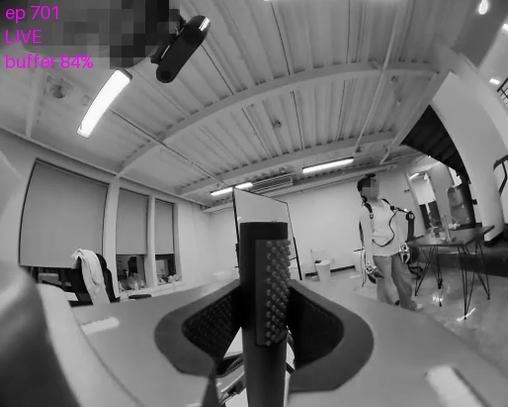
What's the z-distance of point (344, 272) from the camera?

3.19 m

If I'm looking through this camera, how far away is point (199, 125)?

1.84 m

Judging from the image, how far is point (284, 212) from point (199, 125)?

1.72 m

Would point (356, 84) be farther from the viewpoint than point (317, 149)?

No

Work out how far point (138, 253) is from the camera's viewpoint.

2.83 m

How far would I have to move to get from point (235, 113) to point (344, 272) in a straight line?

4.15 m

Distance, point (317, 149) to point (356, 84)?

1.47 m

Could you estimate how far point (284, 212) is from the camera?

2.24 m

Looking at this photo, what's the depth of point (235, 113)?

1.98 m

